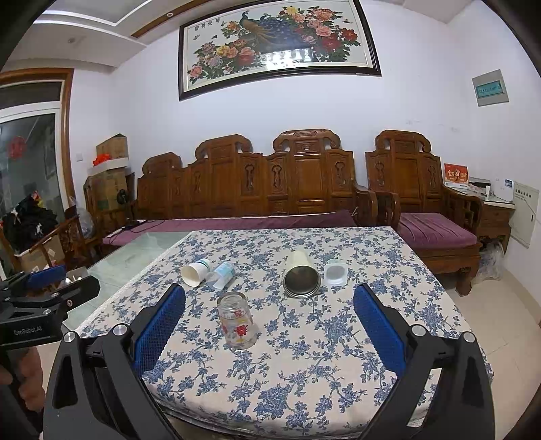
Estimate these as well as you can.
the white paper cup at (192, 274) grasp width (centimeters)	6.0
